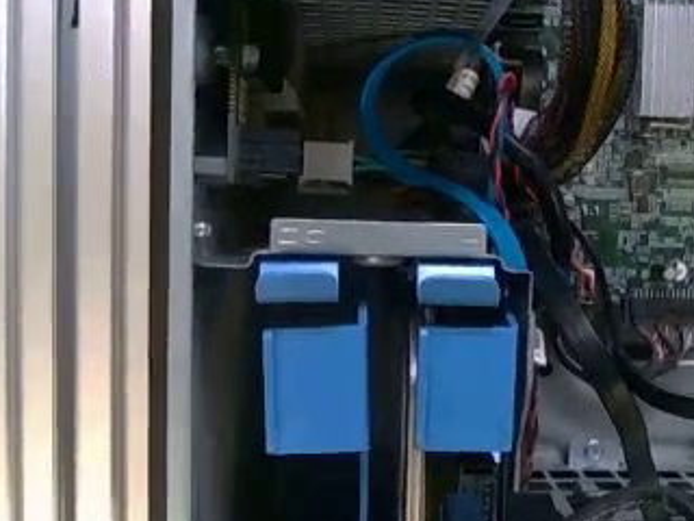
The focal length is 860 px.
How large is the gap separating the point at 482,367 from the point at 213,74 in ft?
0.28

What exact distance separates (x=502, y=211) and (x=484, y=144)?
19 mm

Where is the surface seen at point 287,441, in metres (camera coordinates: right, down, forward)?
(-0.012, 0.037, 0.178)

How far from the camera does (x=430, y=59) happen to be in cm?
23.6

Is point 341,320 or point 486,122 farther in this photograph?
point 486,122

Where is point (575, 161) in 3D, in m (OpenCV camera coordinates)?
(0.067, -0.029, 0.245)

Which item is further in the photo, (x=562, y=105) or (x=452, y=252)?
(x=562, y=105)

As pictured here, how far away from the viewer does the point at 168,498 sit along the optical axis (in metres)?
0.17

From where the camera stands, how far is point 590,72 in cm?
22.9

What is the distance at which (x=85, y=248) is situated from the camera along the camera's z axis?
1.099ft

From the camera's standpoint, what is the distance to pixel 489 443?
17.6 centimetres

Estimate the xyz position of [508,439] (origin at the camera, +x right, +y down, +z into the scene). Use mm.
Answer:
(34, 37, 177)

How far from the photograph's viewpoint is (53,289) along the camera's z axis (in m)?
0.34

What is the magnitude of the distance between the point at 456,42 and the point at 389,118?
0.04 metres

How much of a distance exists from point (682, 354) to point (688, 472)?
4.9 centimetres

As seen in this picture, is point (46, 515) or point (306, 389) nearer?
point (306, 389)

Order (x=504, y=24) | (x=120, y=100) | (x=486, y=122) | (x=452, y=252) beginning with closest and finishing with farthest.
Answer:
(x=452, y=252), (x=486, y=122), (x=504, y=24), (x=120, y=100)

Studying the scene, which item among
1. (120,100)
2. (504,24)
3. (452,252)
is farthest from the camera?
(120,100)

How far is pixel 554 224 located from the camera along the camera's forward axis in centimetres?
23.5

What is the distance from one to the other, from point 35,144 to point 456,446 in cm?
22.5

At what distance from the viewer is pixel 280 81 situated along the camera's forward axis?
20.4 centimetres

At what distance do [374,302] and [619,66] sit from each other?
0.10 m

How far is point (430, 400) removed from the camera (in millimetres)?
176
